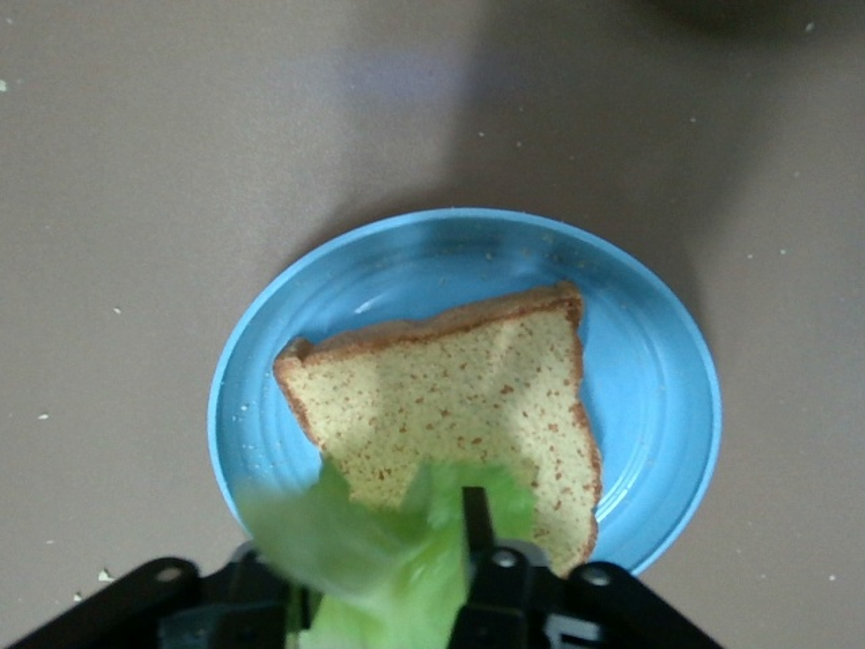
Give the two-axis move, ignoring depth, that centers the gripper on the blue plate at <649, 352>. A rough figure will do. 9 cm to the right, 5 cm up.
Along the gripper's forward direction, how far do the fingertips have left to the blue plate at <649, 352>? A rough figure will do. 4 cm.
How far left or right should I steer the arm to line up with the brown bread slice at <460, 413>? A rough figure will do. 2 cm to the right.
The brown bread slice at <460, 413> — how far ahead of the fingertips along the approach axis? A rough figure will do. 3 cm.
